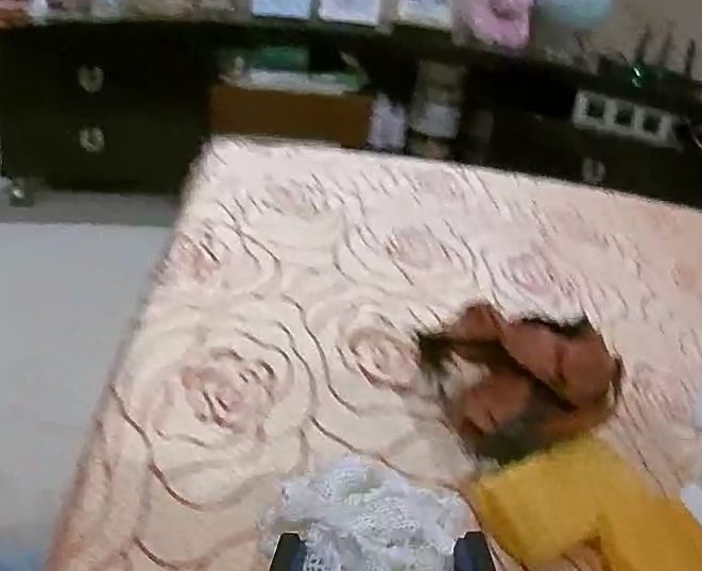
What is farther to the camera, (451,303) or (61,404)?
(61,404)

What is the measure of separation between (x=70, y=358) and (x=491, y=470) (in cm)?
83.7

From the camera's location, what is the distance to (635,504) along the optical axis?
0.255m

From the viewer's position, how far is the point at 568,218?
1.998 feet

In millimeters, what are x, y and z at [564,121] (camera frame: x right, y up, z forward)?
(450, 363, 1335)

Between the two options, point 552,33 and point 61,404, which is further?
point 552,33

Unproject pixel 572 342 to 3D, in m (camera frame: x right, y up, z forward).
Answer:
(0.101, -0.024, 0.289)

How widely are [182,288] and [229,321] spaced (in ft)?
0.154

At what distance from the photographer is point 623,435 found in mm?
329

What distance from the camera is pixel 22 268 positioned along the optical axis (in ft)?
3.890

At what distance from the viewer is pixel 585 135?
1.344 m

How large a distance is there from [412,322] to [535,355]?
0.119 m

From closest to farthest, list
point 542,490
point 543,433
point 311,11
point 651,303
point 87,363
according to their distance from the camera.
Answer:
point 542,490
point 543,433
point 651,303
point 87,363
point 311,11

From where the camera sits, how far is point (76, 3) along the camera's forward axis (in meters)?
1.318

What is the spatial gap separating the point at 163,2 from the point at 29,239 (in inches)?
23.06

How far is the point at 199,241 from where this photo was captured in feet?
1.510

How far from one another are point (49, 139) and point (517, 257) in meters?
1.208

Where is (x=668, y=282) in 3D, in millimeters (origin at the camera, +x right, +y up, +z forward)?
(271, 10, 519)

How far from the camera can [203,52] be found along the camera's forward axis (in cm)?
131.3

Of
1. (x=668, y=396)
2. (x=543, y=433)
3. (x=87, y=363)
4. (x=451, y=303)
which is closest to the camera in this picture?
(x=543, y=433)

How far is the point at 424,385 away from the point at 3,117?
1347 millimetres

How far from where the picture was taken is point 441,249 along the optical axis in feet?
1.634

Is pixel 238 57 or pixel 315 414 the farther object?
pixel 238 57
